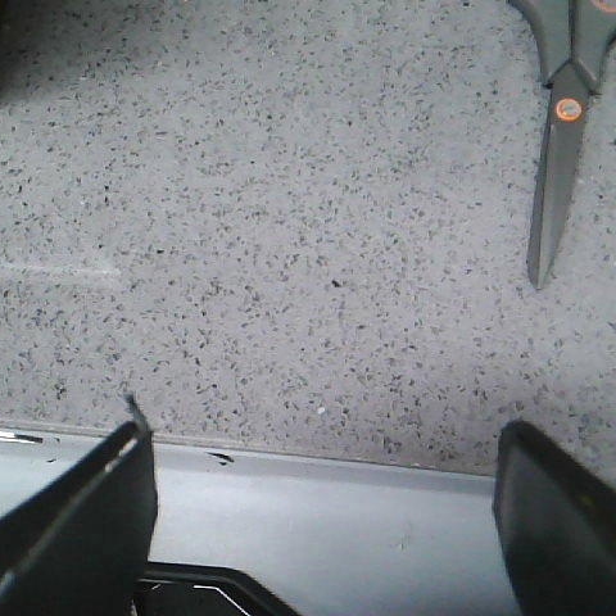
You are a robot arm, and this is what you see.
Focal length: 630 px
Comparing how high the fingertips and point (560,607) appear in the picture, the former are higher.
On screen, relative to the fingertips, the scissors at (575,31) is higher.
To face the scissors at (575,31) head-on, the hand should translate 11.2cm right and 8.2cm up.
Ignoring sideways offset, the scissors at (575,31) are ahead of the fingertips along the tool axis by 20.9cm.
